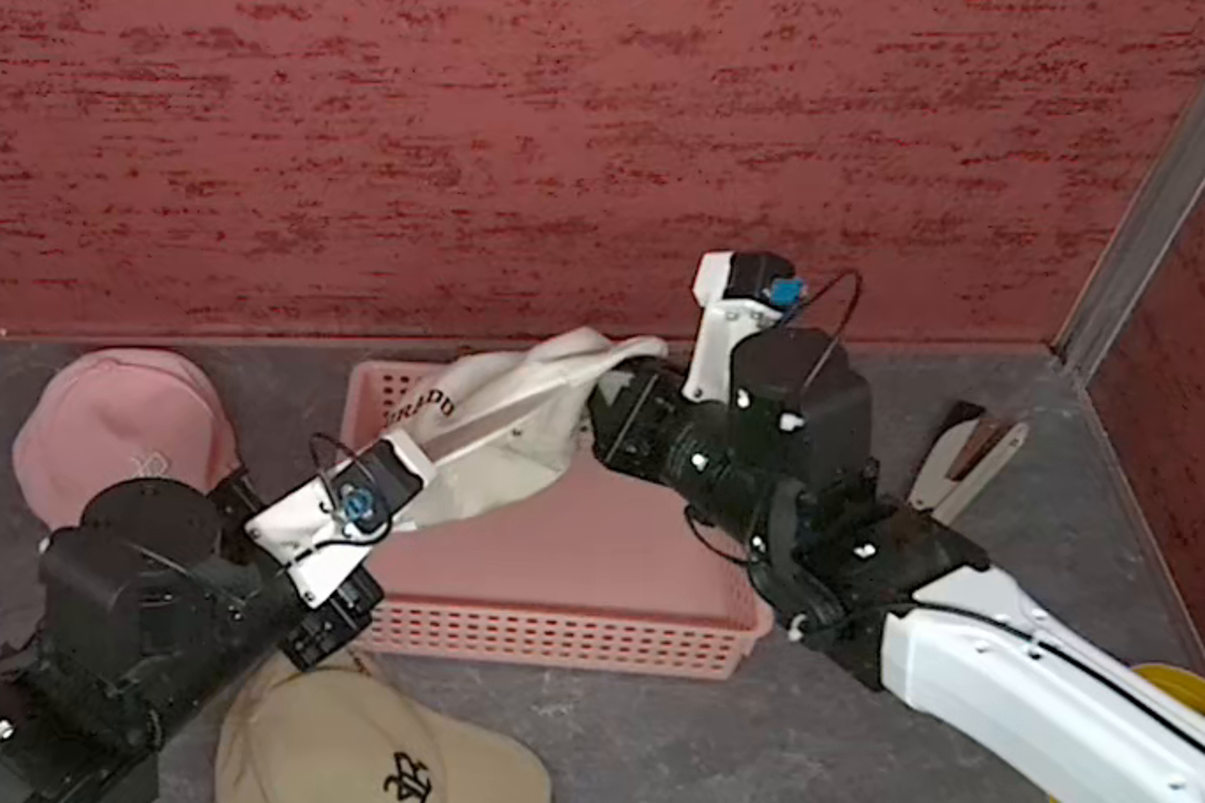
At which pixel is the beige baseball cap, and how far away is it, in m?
(355, 800), 0.872 m
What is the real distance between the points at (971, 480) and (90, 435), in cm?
74.5
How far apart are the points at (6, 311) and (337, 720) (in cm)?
59.4
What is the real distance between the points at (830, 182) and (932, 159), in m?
0.085
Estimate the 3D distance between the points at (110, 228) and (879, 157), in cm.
68.5
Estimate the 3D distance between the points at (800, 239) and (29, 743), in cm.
89.4
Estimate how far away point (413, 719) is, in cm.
96.9
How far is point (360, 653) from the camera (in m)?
0.994
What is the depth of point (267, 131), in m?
1.084
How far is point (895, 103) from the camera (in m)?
1.067
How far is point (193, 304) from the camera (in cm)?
123.8
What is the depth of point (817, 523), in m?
0.640
